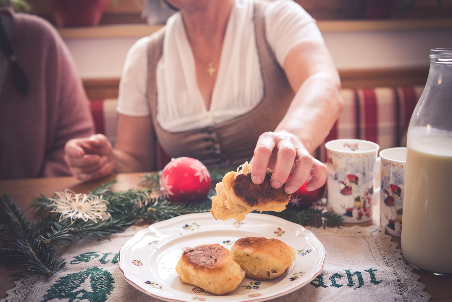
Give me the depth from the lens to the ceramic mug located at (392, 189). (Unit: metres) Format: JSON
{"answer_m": 0.543}

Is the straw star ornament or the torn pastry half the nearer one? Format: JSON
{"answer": "torn pastry half"}

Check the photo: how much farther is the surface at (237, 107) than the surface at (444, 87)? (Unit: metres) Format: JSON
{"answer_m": 0.383}

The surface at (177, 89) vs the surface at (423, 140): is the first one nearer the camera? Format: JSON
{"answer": false}

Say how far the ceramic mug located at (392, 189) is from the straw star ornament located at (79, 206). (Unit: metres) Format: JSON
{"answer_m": 0.392}

